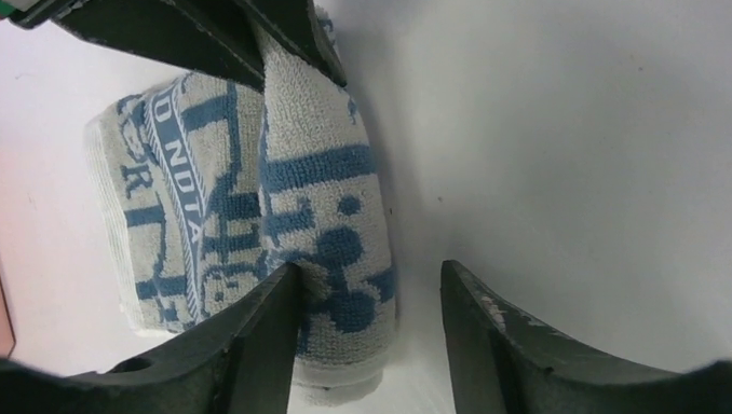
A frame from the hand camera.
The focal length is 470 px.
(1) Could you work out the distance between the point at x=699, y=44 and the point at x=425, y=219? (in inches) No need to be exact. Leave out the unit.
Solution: 3
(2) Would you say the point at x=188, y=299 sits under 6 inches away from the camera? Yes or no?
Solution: no
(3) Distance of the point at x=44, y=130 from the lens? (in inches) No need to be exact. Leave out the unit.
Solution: 16
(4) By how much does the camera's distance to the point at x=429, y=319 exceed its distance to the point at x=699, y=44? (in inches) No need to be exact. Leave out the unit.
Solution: 2
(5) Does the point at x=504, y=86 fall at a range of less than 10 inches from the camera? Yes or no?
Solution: yes
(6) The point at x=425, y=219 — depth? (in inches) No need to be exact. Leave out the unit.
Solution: 6
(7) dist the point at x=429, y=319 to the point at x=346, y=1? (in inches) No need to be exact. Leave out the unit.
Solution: 5
